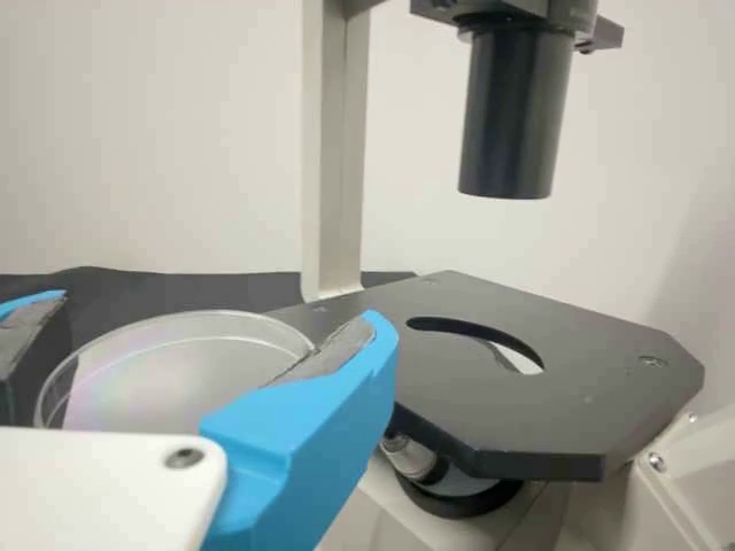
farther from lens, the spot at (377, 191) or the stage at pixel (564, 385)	the spot at (377, 191)
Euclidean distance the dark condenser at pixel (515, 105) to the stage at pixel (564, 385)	12.5 cm
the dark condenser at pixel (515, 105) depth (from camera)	21.8 cm
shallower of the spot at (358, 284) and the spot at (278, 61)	the spot at (358, 284)
